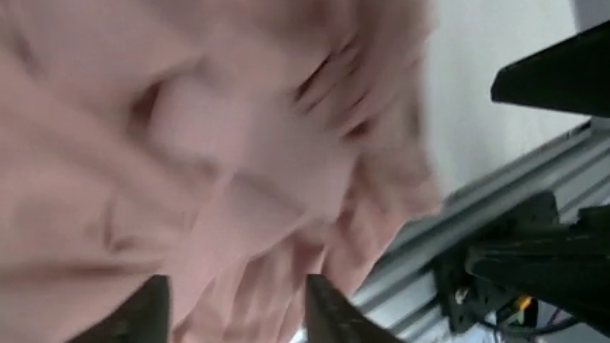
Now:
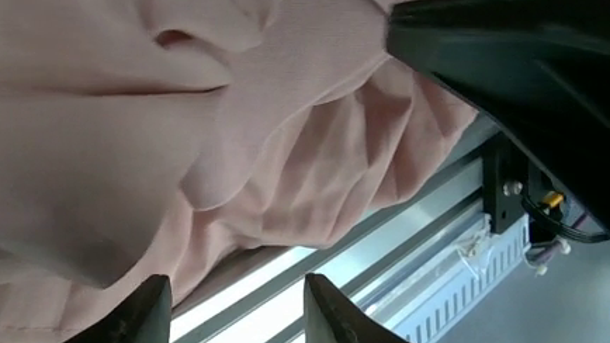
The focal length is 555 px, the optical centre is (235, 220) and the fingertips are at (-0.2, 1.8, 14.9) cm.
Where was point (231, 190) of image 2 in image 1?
[185, 310]
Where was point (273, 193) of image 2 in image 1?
[229, 316]
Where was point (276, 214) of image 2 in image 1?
[233, 329]
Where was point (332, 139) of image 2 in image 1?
[265, 277]
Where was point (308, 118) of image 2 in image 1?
[247, 263]
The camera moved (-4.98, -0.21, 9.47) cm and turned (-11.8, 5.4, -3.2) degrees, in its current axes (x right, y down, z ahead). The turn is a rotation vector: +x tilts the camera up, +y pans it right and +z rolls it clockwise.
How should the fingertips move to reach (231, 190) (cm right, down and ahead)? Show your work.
Same point in image 1: (185, 310)
Lens distortion: small
Without the rotation = (185, 310) rotated by (11.8, -5.4, 3.2) degrees = (131, 191)
Parallax in x = 131 - 231 = -100 px
Pixels from centre = 131 - 235 = -104 px
Depth = (focal length · move right - pixels from centre · move ahead) / parallax = (555 · (-4.98) - (-104) · 9.47) / (-100) = (-2763.9 - (-984.88)) / (-100) = -1779.02 / (-100) = 17.8 cm
Right of the camera = (x - centre x) · depth / focal length = (231 - 235) · 17.8 / 555 = -0.1 cm
Down from the camera = (y - centre y) · depth / focal length = (190 - 220) · 17.8 / 555 = -1.0 cm
Offset = (right, down, depth) - fingertips = (-0.1, -1.0, 17.8) - (-0.2, 1.8, 14.9) = (0.1, -2.8, 2.9) cm
Between the fingers? no
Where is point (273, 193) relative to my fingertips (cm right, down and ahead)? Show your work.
Same point in image 1: (229, 316)
Lens distortion: small
Without the rotation = (229, 316) rotated by (11.8, -5.4, 3.2) degrees = (175, 199)
Parallax in x = 175 - 273 = -98 px
Pixels from centre = 175 - 235 = -60 px
Depth = (focal length · move right - pixels from centre · move ahead) / parallax = (555 · (-4.98) - (-60) · 9.47) / (-98) = (-2763.9 - (-568.2)) / (-98) = -2195.7 / (-98) = 22.4 cm
Right of the camera = (x - centre x) · depth / focal length = (273 - 235) · 22.4 / 555 = 1.5 cm
Down from the camera = (y - centre y) · depth / focal length = (193 - 220) · 22.4 / 555 = -1.1 cm
Offset = (right, down, depth) - fingertips = (1.5, -1.1, 22.4) - (-0.2, 1.8, 14.9) = (1.7, -2.9, 7.5) cm
Between the fingers? no
